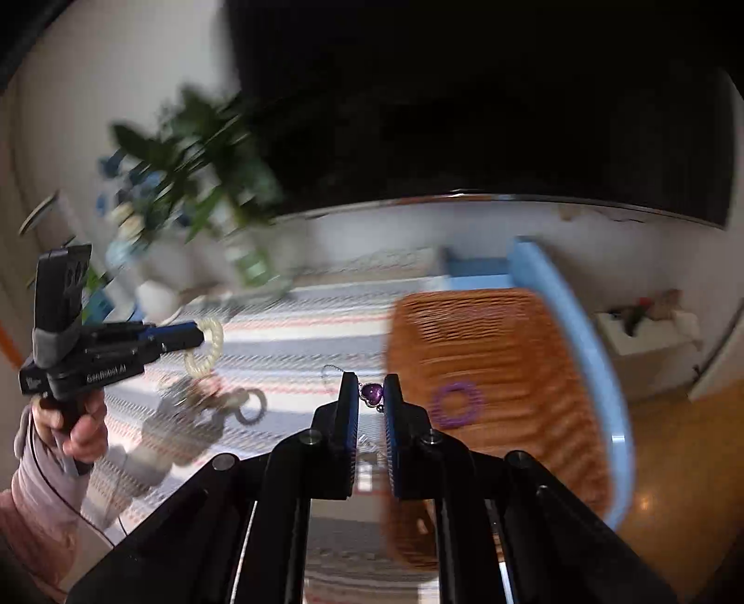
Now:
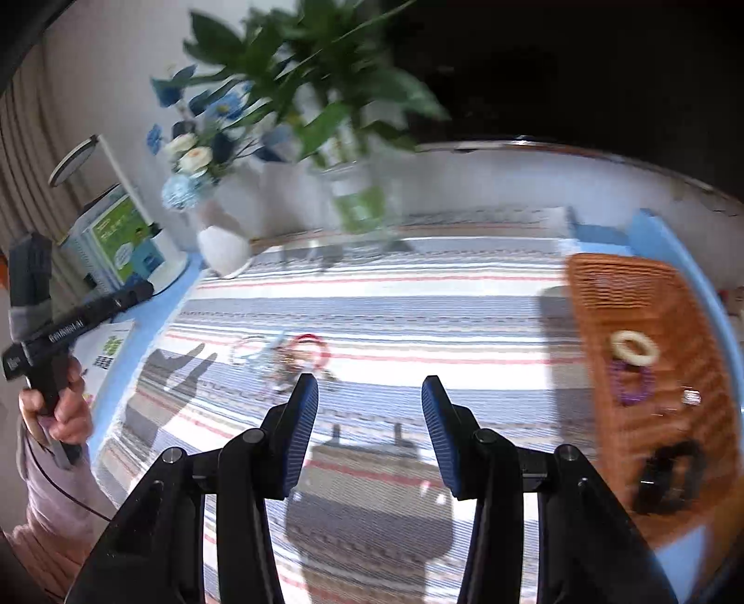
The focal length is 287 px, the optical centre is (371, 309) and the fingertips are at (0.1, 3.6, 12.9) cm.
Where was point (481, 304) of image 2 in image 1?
[338, 344]
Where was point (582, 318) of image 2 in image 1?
[407, 354]
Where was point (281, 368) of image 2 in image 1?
[189, 398]
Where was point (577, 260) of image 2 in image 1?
[407, 301]
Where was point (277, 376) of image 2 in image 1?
[186, 403]
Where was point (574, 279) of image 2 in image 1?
[405, 319]
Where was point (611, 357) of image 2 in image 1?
[436, 390]
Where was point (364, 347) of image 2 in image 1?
[245, 381]
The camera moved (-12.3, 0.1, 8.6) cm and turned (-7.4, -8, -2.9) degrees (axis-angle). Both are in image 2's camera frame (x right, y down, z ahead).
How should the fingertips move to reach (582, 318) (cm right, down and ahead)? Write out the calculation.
Match in image 1: (407, 354)
Lens distortion: too large to triangulate
Depth by eye ~ 19.7 cm
Right of the camera ~ 18.2 cm
Down from the camera ~ 0.8 cm
From the fingertips = (right, down, depth) - fingertips = (18.2, 0.8, 19.7) - (0.1, 3.6, 12.9) = (18.1, -2.8, 6.8) cm
Would the fingertips close on that exact spot? no
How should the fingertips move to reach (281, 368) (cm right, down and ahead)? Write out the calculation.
Match in image 1: (189, 398)
Lens distortion: too large to triangulate
Depth by eye ~ 32.7 cm
Right of the camera ~ -10.9 cm
Down from the camera ~ 7.1 cm
From the fingertips = (right, down, depth) - fingertips = (-10.9, 7.1, 32.7) - (0.1, 3.6, 12.9) = (-11.0, 3.5, 19.8) cm
Would the fingertips close on that exact spot? no
